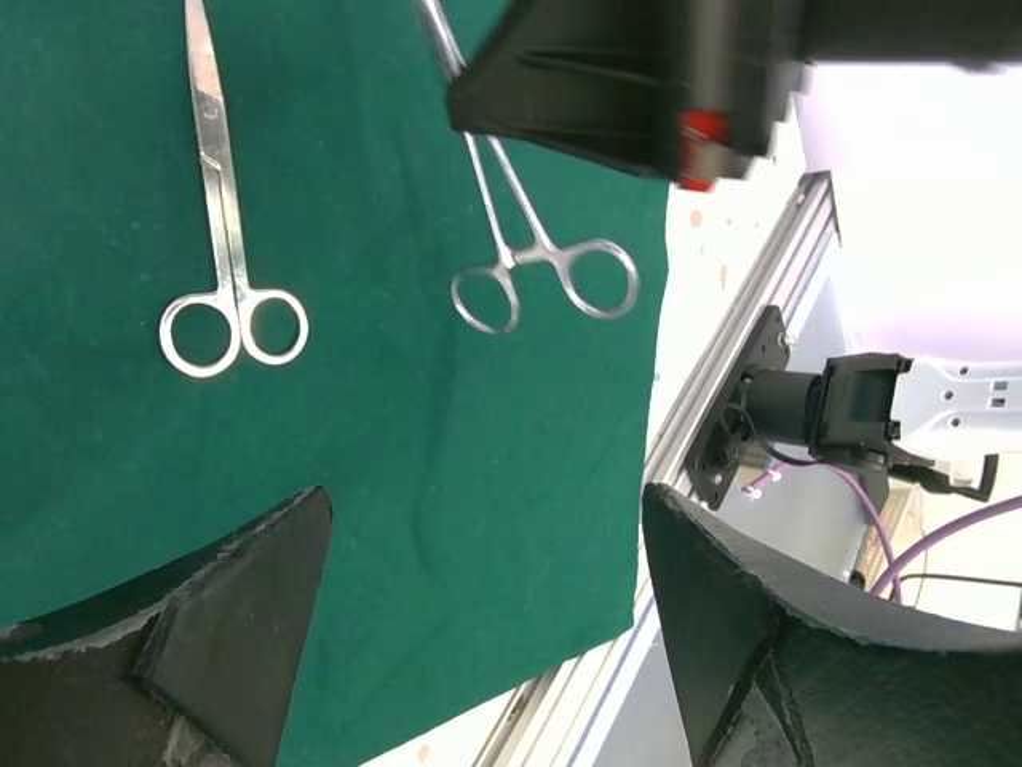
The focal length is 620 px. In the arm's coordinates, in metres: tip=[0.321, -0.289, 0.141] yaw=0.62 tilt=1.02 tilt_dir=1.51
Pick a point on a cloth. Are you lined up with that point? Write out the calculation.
Cloth: pixel (476, 459)
Where the gripper would land if lowered vertically: (260, 424)
Offset right in the picture ≈ 0.113 m
Offset up in the picture ≈ -0.033 m
Picture right, in the arm's axes = (cos(yaw), sin(yaw)) = (cos(0.62), sin(0.62)) = (0.814, 0.581)
Picture up, in the arm's axes = (-sin(yaw), cos(yaw)) = (-0.581, 0.814)
Move = offset right × picture right + offset up × picture up = 0.113 × (0.814, 0.581) + (-0.033) × (-0.581, 0.814) = (0.111, 0.039) m
New position = tip + move = (0.321, -0.289) + (0.111, 0.039) = (0.432, -0.250) m
Length of the move = √(0.111² + 0.039²) = 0.118 m
Lined up (within 0.02 m)? 0.118 ≥ 0.02, so no
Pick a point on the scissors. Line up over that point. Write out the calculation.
Scissors: pixel (235, 299)
Where the gripper would land if lowered vertically: (260, 424)
Offset right in the picture ≈ -0.007 m
Offset up in the picture ≈ 0.047 m
Picture right, in the arm's axes = (cos(yaw), sin(yaw)) = (cos(0.62), sin(0.62)) = (0.814, 0.581)
Picture up, in the arm's axes = (-sin(yaw), cos(yaw)) = (-0.581, 0.814)
Move = offset right × picture right + offset up × picture up = -0.007 × (0.814, 0.581) + 0.047 × (-0.581, 0.814) = (-0.033, 0.034) m
New position = tip + move = (0.321, -0.289) + (-0.033, 0.034) = (0.288, -0.255) m
Length of the move = √((-0.033)² + 0.034²) = 0.047 m
Lined up before moving (within 0.02 m)? 0.047 ≥ 0.02, so no
